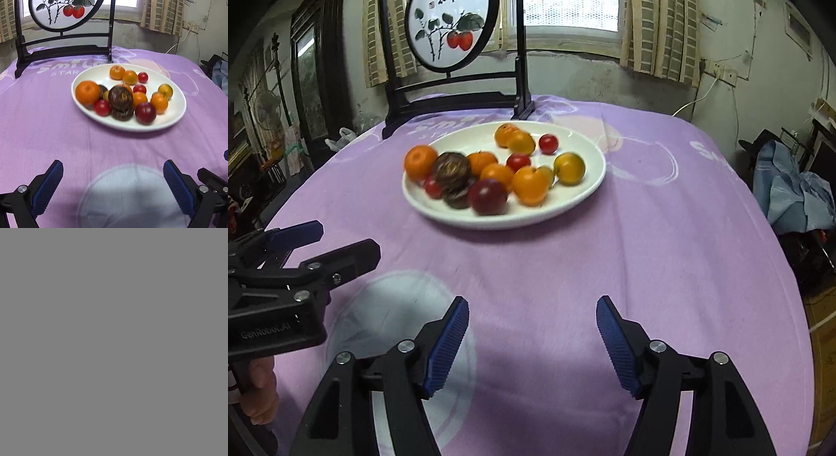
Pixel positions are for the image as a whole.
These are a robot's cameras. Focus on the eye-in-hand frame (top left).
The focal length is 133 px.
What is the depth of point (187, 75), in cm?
40.5
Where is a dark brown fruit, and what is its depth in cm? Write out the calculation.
Location: (121, 97)
Opposite edges: (119, 111), (121, 86)
Apparent size = sqrt((121 - 119)**2 + (111 - 86)**2) = 25 px
Real size ~ 4.3 cm
Depth = focal length * real size / apparent size = 133 * 4.3 / 25 = 22.9 cm
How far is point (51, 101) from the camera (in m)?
0.270
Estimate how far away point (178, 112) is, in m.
0.242
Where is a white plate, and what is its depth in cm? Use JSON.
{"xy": [177, 111], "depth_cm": 25.3}
